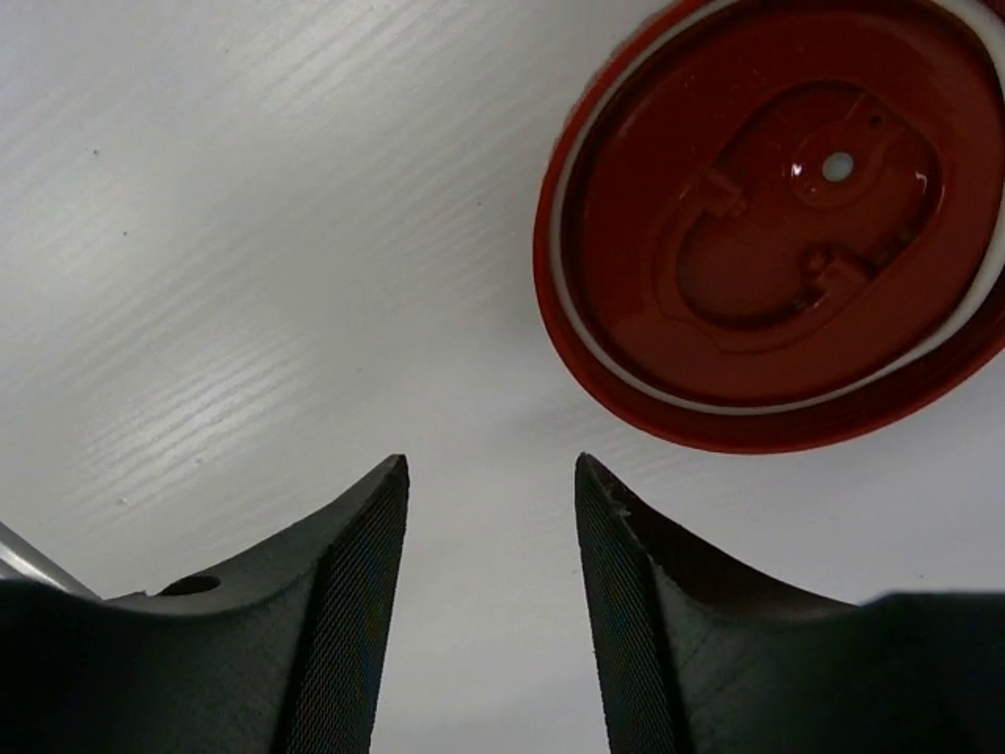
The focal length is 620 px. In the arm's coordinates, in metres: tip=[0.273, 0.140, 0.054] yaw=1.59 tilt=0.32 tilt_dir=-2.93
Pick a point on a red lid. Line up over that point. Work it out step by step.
Red lid: at (770, 239)
Spot straight below the gripper: (497, 374)
Offset right in the picture ≈ 0.067 m
Offset up in the picture ≈ 0.047 m
Picture right, in the arm's axes = (cos(yaw), sin(yaw)) = (cos(1.59), sin(1.59)) = (-0.019, 1.000)
Picture up, in the arm's axes = (-sin(yaw), cos(yaw)) = (-1.000, -0.019)
Move = offset right · picture right + offset up · picture up = 0.067 · (-0.019, 1.000) + 0.047 · (-1.000, -0.019) = (-0.048, 0.066) m
Goal = tip + move = (0.273, 0.140) + (-0.048, 0.066) = (0.225, 0.206) m
Distance to move = √((-0.048)² + 0.066²) = 0.082 m
Already lined up (within 0.02 m)? 0.082 ≥ 0.02, so no
